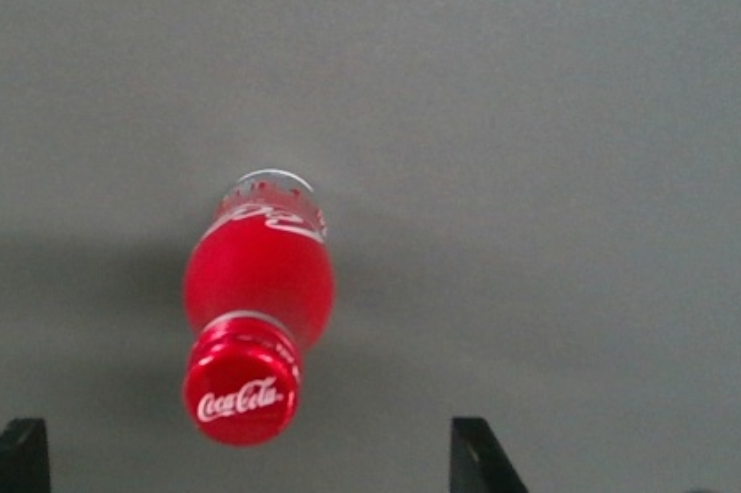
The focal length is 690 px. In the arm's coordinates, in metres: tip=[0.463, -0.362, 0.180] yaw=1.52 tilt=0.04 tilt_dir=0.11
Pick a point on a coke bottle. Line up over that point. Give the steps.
Coke bottle: at (256, 305)
Going straight down, the gripper lands at: (241, 430)
Offset right in the picture ≈ 0.003 m
Offset up in the picture ≈ 0.019 m
Picture right, in the arm's axes = (cos(yaw), sin(yaw)) = (cos(1.52), sin(1.52)) = (0.051, 0.999)
Picture up, in the arm's axes = (-sin(yaw), cos(yaw)) = (-0.999, 0.051)
Move = offset right * picture right + offset up * picture up = 0.003 * (0.051, 0.999) + 0.019 * (-0.999, 0.051) = (-0.019, 0.004) m
New position = tip + move = (0.463, -0.362) + (-0.019, 0.004) = (0.444, -0.358) m
Length of the move = sqrt((-0.019)^2 + 0.004^2) = 0.019 m
Lined up before moving (within 0.02 m)? 0.019 < 0.02, so yes
